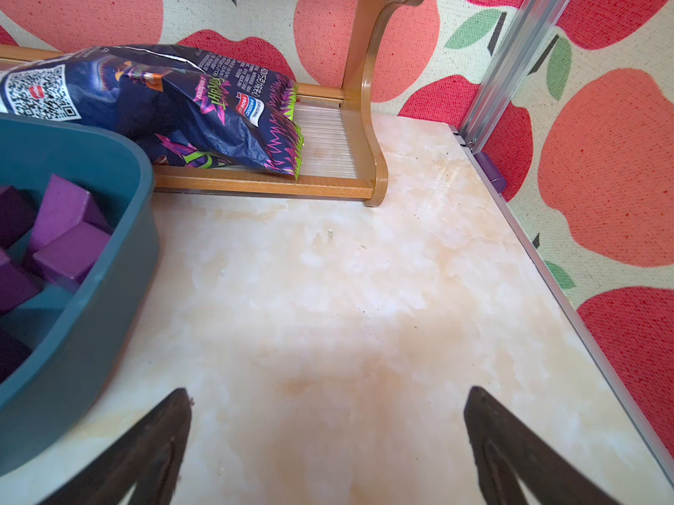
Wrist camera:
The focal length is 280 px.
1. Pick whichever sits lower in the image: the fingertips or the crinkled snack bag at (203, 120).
The fingertips
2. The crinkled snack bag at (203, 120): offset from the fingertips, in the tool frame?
8.4 centimetres to the left / 7.1 centimetres up / 14.3 centimetres forward
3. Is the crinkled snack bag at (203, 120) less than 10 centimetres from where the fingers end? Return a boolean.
False
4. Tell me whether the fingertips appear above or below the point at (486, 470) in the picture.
Above
